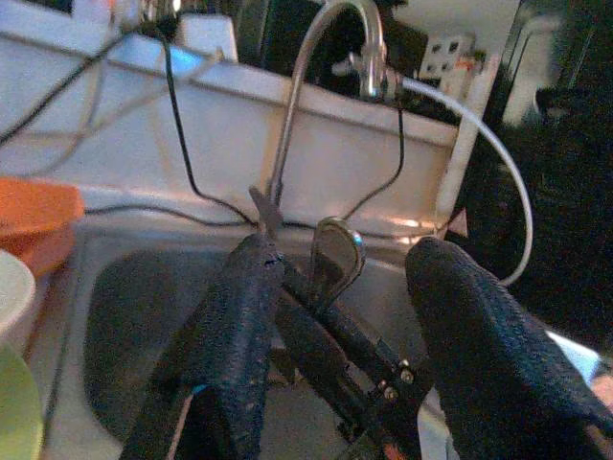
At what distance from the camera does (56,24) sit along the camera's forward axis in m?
0.430

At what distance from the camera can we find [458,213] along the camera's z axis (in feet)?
2.173

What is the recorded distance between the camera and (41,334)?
0.286 metres

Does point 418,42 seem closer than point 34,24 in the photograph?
No

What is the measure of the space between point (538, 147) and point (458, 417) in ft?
1.945

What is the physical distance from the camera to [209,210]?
59.1cm

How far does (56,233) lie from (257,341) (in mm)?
374

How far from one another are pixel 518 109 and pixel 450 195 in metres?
0.168

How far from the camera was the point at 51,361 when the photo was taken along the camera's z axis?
0.862ft

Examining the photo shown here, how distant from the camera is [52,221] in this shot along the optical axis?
0.398 metres

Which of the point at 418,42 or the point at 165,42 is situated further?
the point at 418,42

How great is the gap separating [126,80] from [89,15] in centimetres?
9.5

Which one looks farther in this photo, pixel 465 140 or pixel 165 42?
pixel 465 140

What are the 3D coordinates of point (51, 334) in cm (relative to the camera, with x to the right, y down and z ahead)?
(-19.6, 7.9, 29.0)

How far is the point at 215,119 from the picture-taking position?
0.558m

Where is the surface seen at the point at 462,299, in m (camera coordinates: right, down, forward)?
(0.029, 0.013, 0.075)

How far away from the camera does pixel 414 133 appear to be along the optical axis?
0.706 meters

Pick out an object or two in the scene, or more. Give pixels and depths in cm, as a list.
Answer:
- faucet [304, 57]: 52.4 cm
